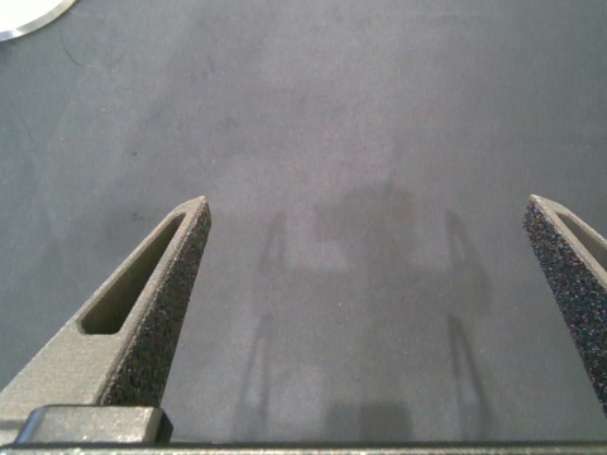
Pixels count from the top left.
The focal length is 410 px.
What's the camera's distance to the spot at pixel (56, 295), in inches? No need to be exact.
The depth is 10 inches.
Can you tell how far the spot at pixel (176, 254) is from the camera, in inches? No need to be exact.
Around 4 inches.
How far into the scene is the spot at pixel (39, 176), counting from the camera, in inches? No need to be exact.
Maybe 11 inches.
what is distance of the spot at pixel (460, 278) to the camera
(Unit: inches) No need to be exact.
It's roughly 9 inches from the lens.
From this vantage point, how far off is the spot at pixel (606, 310), in inches? No need to be exact.
I'd say 3 inches.
